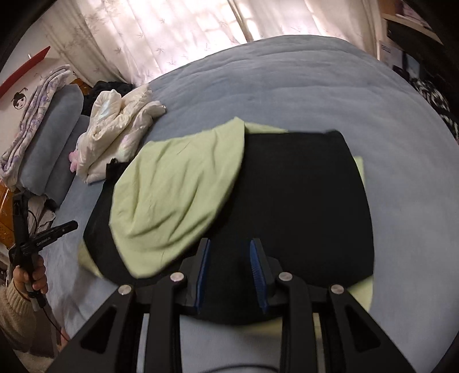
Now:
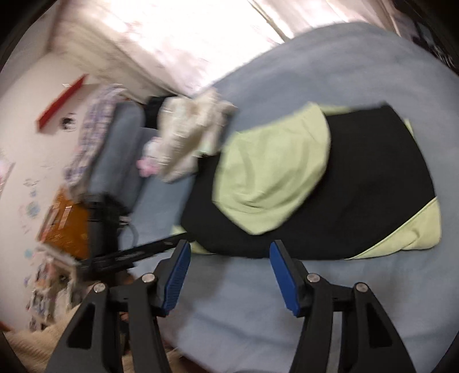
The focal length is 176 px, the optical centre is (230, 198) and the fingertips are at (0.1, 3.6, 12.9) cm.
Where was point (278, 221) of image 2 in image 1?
[155, 269]
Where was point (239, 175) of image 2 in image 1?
[126, 199]
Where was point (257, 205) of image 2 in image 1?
[136, 242]
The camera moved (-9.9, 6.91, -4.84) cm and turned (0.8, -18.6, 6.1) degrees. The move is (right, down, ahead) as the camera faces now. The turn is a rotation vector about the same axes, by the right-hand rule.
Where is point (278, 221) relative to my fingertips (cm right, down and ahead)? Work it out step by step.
In image 1: (155, 269)
Lens distortion: too large to triangulate
Depth by eye ≈ 28.4 cm
Right of the camera ≈ 7.9 cm
Down from the camera ≈ 3.9 cm
From the fingertips = (right, down, depth) - fingertips = (7.9, 3.9, 28.4) - (0.1, 3.6, 12.9) = (7.8, 0.3, 15.5) cm
Would the fingertips close on that exact spot? no
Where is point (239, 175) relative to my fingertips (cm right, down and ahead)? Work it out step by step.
In image 1: (126, 199)
Lens distortion: too large to triangulate
Depth by eye ≈ 37.5 cm
Right of the camera = (x - centre x) * depth / focal length = (239 - 230) * 37.5 / 176 = 1.9 cm
Down from the camera = (y - centre y) * depth / focal length = (175 - 198) * 37.5 / 176 = -4.9 cm
From the fingertips = (right, down, depth) - fingertips = (1.9, -4.9, 37.5) - (0.1, 3.6, 12.9) = (1.8, -8.5, 24.6) cm
Would the fingertips close on that exact spot? no
